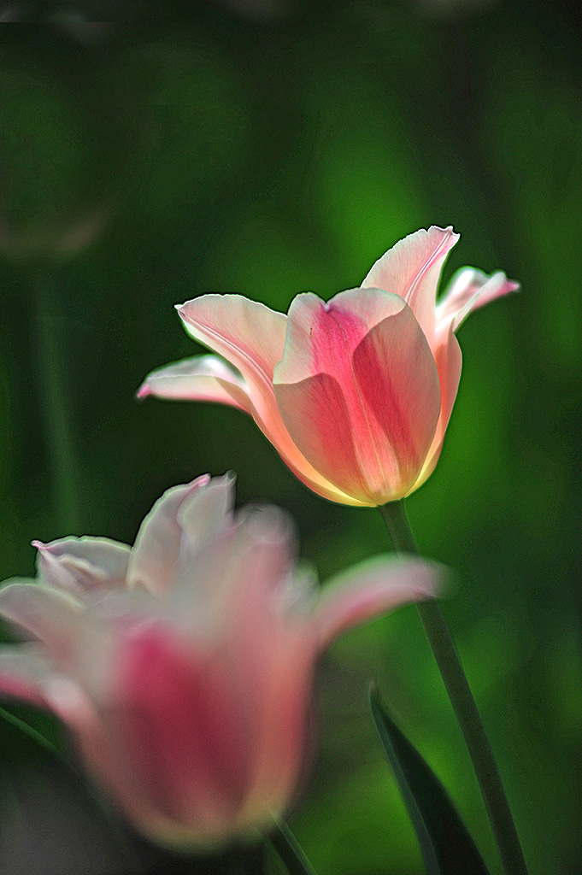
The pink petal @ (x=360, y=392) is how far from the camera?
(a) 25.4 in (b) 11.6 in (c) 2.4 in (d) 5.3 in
(b) 11.6 in
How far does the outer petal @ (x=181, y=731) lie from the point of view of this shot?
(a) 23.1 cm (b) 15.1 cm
(a) 23.1 cm
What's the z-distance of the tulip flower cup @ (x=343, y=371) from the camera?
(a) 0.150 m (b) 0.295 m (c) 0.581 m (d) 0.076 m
(b) 0.295 m
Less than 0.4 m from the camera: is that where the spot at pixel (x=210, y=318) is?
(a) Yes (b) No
(a) Yes
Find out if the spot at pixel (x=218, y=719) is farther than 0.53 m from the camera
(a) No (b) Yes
(a) No
